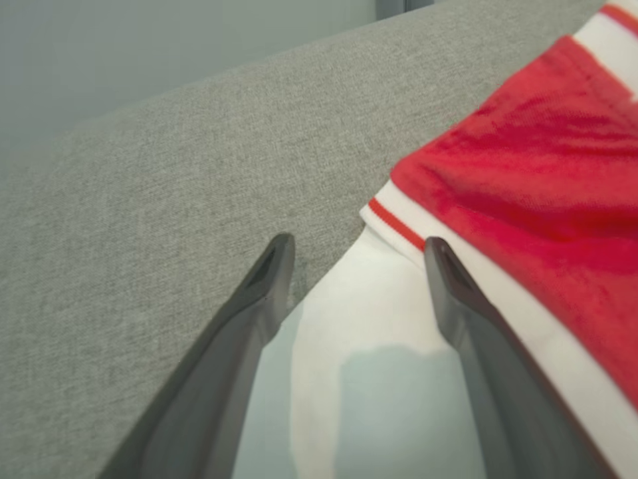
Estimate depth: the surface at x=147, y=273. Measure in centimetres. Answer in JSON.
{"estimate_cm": 12.0}
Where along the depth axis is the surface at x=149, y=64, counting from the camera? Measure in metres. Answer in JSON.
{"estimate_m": 0.414}
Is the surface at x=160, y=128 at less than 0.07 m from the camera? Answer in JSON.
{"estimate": false}
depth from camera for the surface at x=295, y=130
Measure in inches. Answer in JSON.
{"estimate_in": 5.4}
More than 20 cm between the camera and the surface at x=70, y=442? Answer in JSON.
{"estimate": false}
